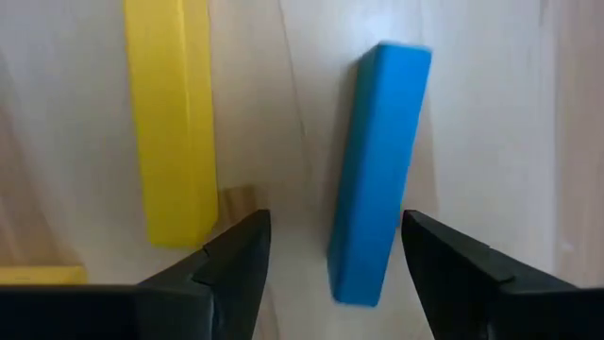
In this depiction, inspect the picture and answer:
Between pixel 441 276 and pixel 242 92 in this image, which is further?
pixel 242 92

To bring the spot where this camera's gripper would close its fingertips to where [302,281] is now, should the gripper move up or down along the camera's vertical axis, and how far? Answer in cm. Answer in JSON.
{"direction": "down", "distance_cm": 2.4}

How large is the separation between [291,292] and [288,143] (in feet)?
0.190

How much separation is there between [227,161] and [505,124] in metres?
0.098

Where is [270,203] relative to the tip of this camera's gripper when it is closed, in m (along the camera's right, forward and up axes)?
(-0.023, 0.001, 0.007)

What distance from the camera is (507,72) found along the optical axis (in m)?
0.102

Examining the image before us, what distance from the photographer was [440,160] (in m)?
0.108

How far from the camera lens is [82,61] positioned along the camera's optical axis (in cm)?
9.8

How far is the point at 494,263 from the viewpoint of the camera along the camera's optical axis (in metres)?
0.067

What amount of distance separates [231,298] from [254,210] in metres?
0.044

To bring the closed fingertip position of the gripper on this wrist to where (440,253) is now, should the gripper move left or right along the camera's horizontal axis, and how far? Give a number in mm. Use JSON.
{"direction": "right", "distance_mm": 24}

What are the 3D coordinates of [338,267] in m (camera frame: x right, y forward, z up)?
(0.010, 0.091, -0.029)

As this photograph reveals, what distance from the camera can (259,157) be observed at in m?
0.107

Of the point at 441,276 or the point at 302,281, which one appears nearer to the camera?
the point at 441,276

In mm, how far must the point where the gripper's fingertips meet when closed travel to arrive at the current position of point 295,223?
15

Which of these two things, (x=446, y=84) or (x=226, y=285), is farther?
(x=446, y=84)

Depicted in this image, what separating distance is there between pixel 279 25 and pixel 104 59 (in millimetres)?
58

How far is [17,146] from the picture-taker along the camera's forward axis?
0.104 meters

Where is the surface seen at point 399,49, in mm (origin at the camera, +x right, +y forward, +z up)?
(24, 77, 31)

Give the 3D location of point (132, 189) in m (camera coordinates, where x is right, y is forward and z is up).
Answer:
(-0.062, 0.108, -0.006)

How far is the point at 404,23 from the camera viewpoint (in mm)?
98

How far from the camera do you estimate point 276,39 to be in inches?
3.87

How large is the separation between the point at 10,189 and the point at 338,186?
4.56 inches

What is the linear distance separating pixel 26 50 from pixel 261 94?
0.250ft

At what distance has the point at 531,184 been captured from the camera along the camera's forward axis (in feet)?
0.364
